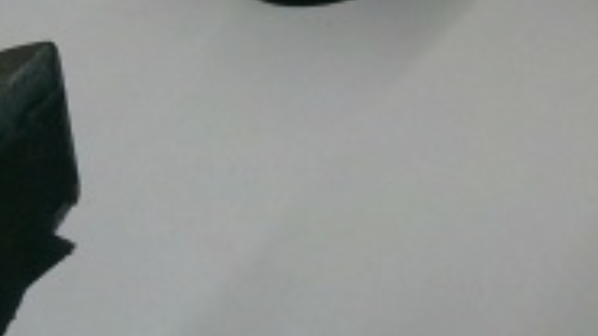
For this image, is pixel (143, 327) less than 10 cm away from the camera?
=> no
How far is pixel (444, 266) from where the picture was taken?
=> about 19.4 cm
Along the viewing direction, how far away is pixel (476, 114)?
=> about 23.7 cm
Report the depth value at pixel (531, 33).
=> about 26.5 cm
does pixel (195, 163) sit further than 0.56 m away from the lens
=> no
